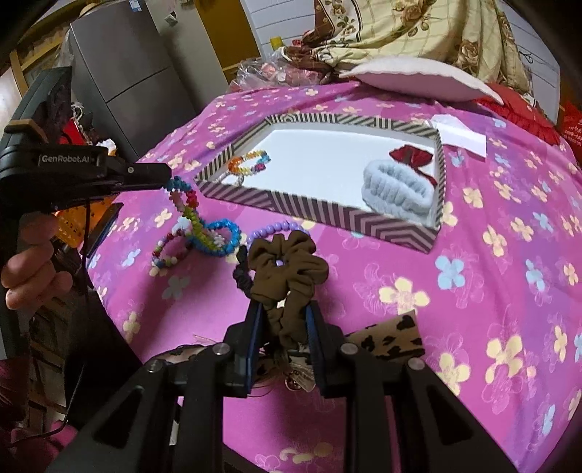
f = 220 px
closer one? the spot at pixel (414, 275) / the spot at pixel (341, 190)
The spot at pixel (414, 275)
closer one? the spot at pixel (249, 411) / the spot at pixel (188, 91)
The spot at pixel (249, 411)
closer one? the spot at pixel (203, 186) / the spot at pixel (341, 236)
The spot at pixel (341, 236)
